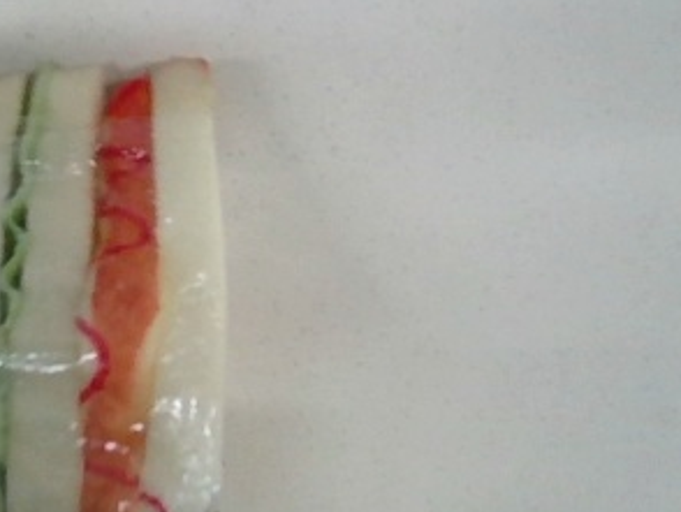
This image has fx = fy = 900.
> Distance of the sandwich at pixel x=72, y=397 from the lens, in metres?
about 0.130 metres
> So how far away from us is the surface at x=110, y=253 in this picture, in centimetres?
about 13.9 centimetres
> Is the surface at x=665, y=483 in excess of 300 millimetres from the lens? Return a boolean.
false
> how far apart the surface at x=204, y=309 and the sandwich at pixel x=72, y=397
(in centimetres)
about 2.5 centimetres
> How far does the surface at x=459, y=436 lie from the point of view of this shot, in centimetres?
about 22.4 centimetres
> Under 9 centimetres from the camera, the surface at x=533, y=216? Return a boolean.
false
